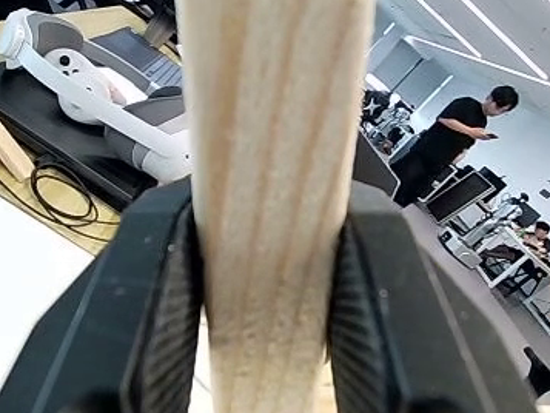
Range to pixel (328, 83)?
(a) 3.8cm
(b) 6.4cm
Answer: (b)
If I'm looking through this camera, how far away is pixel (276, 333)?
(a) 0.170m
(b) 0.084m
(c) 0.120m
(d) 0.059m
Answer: (b)
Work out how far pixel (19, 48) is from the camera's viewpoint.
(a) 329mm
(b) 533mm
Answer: (b)
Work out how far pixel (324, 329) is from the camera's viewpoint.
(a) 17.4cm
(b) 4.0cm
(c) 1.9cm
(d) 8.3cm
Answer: (d)
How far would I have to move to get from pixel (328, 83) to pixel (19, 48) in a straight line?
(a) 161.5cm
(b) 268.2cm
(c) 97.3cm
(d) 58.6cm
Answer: (d)
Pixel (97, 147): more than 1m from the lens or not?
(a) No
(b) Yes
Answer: (a)
